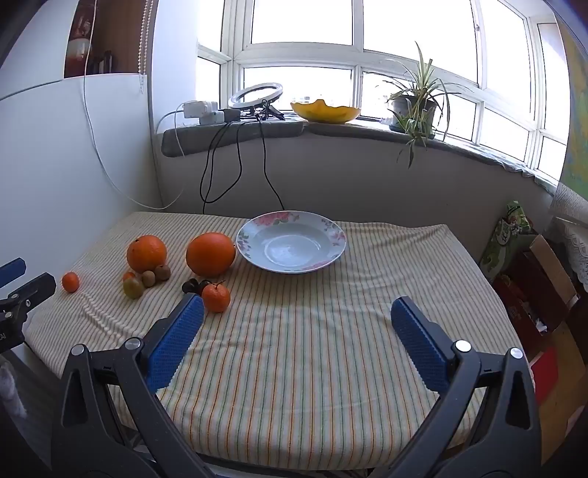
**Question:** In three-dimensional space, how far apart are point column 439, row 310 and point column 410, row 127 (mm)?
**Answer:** 375

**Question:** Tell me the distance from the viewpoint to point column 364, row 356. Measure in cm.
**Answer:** 21.4

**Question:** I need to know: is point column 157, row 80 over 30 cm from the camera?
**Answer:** yes

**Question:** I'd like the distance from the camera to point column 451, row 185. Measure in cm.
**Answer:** 54.7

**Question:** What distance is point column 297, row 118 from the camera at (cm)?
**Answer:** 62.7

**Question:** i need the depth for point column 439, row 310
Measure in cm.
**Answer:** 26.0

